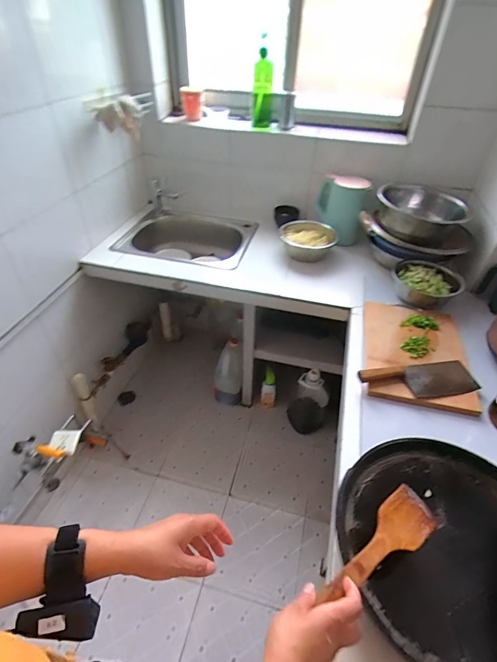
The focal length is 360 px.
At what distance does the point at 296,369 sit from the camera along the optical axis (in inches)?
56.97

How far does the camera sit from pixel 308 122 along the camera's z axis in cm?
126.3

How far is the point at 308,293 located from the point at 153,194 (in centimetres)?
78.2

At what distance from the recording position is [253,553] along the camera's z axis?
3.986 feet

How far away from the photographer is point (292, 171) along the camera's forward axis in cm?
141.2

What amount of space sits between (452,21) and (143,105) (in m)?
0.950

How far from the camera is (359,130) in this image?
124.8 centimetres

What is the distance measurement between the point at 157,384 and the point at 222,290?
741 millimetres

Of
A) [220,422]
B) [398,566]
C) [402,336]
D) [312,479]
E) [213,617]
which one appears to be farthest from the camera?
[220,422]

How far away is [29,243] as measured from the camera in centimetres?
100.6

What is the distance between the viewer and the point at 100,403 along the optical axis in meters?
1.610

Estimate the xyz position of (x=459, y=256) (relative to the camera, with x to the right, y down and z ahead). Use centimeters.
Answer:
(65.2, -23.0, 109.6)

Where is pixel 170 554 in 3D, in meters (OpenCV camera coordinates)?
(-0.086, 0.245, 0.388)

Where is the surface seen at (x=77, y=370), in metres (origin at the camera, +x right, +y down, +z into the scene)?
(-0.635, 0.145, 1.317)

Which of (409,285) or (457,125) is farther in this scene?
(457,125)

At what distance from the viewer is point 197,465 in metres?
1.437

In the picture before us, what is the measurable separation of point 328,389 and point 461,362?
636 mm

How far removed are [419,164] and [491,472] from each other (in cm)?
105.3

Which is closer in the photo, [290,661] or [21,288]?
[290,661]

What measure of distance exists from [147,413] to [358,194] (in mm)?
1256

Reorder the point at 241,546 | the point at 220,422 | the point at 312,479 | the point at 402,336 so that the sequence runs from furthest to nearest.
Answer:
the point at 220,422 > the point at 312,479 > the point at 241,546 > the point at 402,336

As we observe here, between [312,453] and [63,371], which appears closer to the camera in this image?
[63,371]

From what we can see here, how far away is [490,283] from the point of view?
105.4cm
